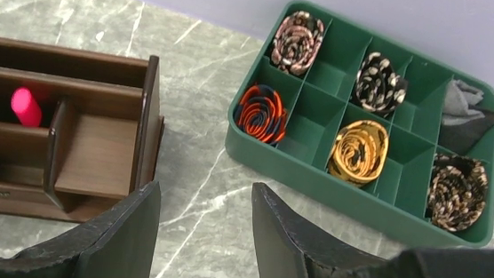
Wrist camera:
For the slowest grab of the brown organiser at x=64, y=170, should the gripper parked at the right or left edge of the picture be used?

right

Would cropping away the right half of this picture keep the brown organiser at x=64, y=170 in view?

yes

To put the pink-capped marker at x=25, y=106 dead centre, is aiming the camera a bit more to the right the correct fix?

no

